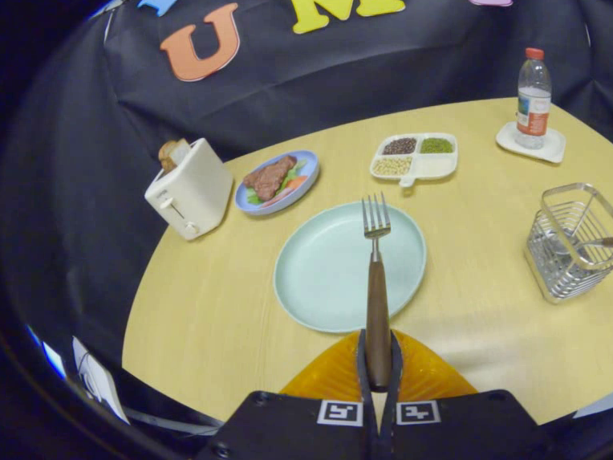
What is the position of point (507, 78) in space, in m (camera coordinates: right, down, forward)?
(0.628, -0.611, 0.523)

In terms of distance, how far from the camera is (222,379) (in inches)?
11.30

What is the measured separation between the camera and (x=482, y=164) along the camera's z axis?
357mm

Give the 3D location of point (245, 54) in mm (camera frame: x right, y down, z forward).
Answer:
(-267, -638, 641)

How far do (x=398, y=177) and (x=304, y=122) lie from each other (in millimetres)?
552

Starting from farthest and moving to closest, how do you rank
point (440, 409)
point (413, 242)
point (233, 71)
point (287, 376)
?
point (233, 71), point (413, 242), point (287, 376), point (440, 409)

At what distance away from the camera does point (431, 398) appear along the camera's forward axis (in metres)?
0.065

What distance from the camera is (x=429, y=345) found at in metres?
0.216

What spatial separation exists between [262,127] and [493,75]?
32.79 inches

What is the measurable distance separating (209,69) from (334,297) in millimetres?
898

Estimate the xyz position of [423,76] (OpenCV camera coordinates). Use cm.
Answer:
(32.9, -56.7, 62.2)

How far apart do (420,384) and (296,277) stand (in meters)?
0.285

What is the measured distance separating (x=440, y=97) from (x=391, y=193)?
0.577 metres

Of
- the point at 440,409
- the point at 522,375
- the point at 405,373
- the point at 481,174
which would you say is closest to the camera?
the point at 440,409

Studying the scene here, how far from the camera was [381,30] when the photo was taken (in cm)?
52.9

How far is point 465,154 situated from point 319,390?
0.486m

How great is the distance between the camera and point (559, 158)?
0.258 meters

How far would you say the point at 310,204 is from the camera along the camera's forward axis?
47.7 cm

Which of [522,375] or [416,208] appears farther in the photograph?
[416,208]

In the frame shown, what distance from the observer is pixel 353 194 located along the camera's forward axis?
446 millimetres

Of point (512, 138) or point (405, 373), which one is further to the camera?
point (512, 138)

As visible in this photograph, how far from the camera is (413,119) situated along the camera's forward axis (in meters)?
0.580

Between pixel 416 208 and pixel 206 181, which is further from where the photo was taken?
pixel 206 181
